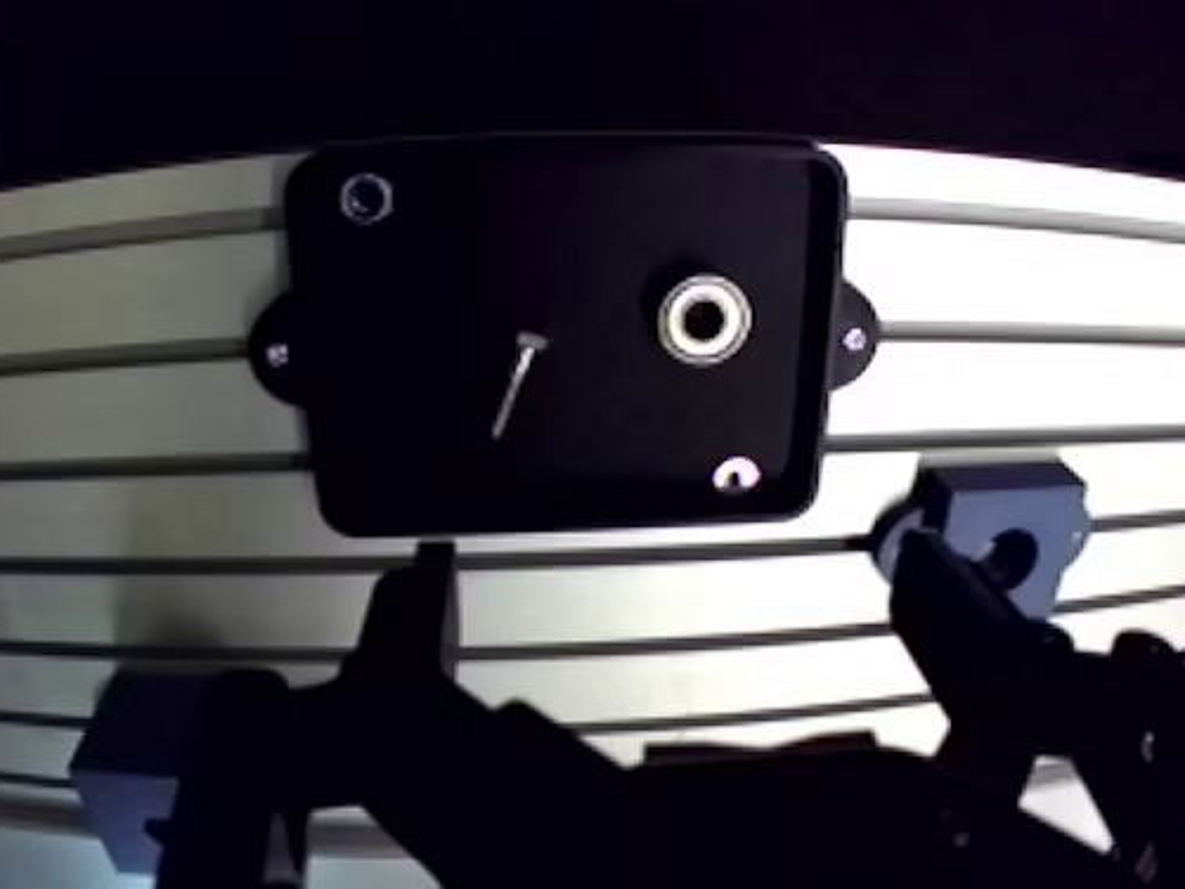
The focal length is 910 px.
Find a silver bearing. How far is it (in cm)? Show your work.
Pixel: (706, 313)
Edge pixels: (704, 275), (704, 365)
Span in pixels = 365 − 275 = 90 px
True span ≈ 3.4 cm
Depth = focal length × true span / span in pixels = 910 × 3.4 / 90 = 34.4 cm
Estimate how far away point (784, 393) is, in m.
0.347
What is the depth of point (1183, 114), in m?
1.081
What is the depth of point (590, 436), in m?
0.352
